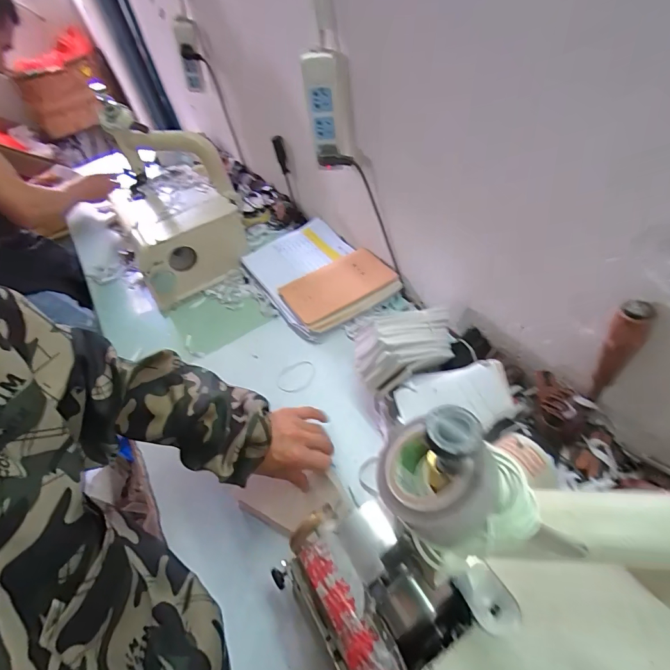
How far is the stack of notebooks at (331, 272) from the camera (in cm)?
80.8
